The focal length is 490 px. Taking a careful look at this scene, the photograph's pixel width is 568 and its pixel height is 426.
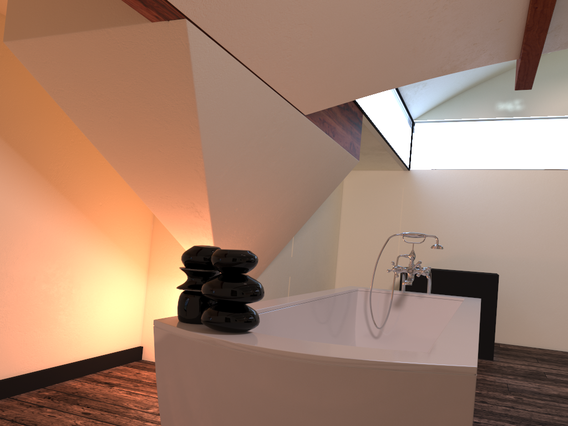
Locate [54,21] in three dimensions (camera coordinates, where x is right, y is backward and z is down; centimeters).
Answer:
(-81, -174, -75)

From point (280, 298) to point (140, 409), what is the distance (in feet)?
3.44

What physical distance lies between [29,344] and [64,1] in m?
1.81

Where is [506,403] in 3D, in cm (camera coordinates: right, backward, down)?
(140, -309, 108)

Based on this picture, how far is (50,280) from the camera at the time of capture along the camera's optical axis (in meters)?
2.75

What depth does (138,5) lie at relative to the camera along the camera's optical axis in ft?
4.84

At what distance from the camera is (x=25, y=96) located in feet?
8.35

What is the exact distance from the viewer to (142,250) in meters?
3.48

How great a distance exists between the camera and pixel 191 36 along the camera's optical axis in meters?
1.60

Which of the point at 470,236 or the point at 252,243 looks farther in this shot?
the point at 470,236

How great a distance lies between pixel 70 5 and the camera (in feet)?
5.64

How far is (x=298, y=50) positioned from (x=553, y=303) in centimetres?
456

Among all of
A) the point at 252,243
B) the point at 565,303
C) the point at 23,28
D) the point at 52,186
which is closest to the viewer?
the point at 23,28

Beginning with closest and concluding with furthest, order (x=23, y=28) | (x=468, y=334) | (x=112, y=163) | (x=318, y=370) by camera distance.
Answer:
(x=318, y=370)
(x=468, y=334)
(x=23, y=28)
(x=112, y=163)

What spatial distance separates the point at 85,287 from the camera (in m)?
3.01

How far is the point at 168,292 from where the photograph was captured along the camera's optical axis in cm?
348

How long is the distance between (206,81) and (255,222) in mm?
1343

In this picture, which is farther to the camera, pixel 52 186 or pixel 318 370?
pixel 52 186

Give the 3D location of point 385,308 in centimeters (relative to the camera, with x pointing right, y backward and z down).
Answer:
(62, -298, 46)

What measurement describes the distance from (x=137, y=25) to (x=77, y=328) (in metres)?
2.01

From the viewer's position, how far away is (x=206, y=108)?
6.25ft

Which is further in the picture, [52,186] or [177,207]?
[52,186]

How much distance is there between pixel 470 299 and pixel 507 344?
9.97ft
